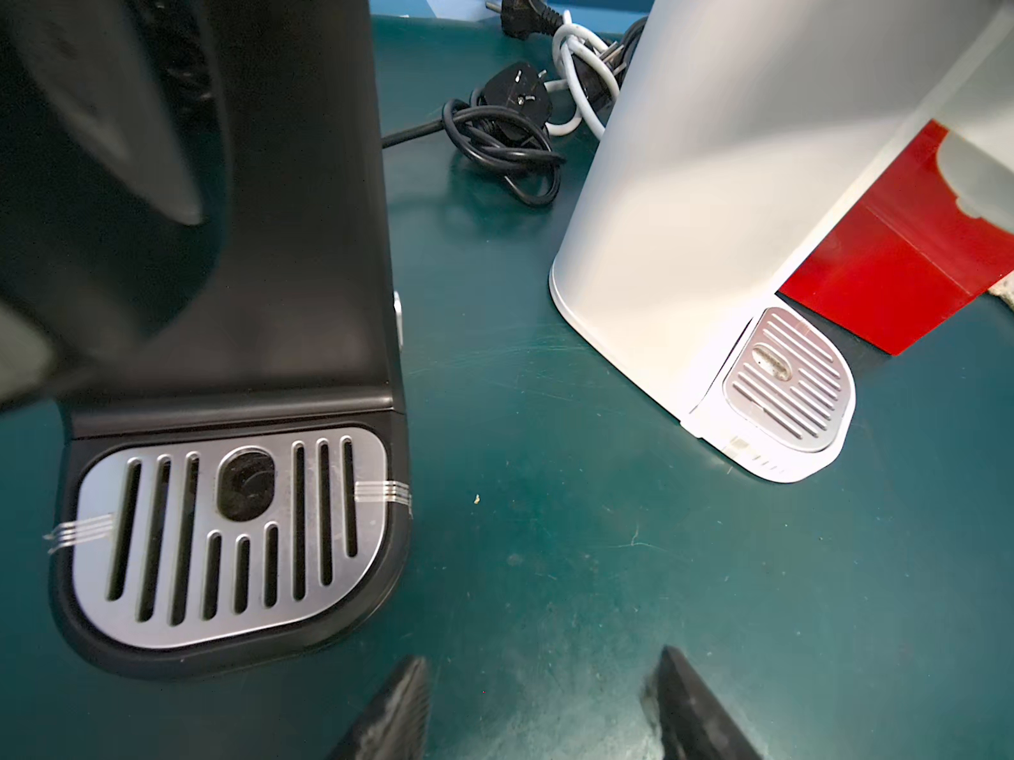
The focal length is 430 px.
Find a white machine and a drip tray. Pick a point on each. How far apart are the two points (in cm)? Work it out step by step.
White machine: pixel (778, 97), depth ≈ 13.6 cm
Drip tray: pixel (225, 535), depth ≈ 15.4 cm
Difference in the image plane ≈ 23.2 cm
Depth difference = 15.4 − 13.6 = 1.8 cm
Distance = √(difference in the image plane² + depth difference²) = √(23.2² + 1.8²) = 23.3 cm
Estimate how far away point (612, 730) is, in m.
0.170
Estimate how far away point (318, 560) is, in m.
0.156
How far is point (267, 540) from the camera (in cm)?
15.7
